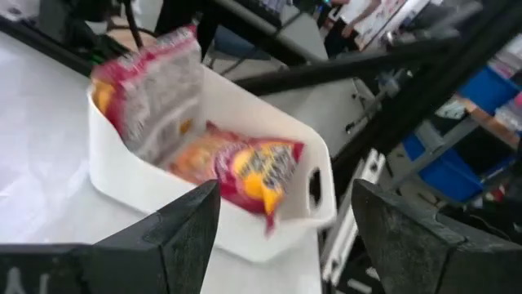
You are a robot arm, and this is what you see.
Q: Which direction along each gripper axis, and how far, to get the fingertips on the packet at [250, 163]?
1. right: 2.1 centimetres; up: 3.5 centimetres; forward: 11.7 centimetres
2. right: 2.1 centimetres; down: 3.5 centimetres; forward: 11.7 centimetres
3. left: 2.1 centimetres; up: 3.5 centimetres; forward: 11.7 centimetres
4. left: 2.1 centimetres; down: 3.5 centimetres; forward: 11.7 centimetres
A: 4
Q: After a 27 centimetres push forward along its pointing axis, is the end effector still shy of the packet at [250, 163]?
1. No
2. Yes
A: 1
